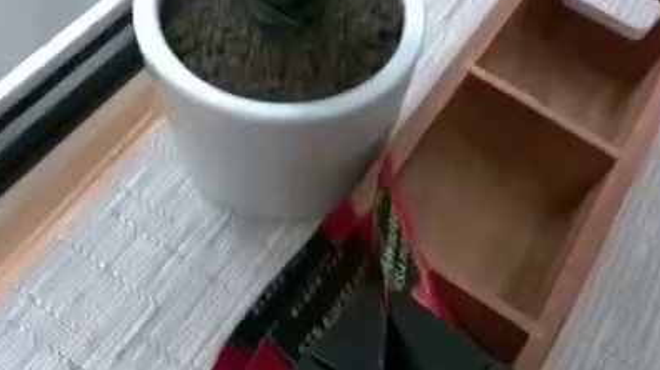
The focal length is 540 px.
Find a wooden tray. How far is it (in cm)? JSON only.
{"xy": [525, 139], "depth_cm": 21.1}
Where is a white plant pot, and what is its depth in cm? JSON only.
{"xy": [277, 159], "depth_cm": 18.0}
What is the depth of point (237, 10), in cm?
17.9
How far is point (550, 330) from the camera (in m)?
0.169
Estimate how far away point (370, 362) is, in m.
0.074
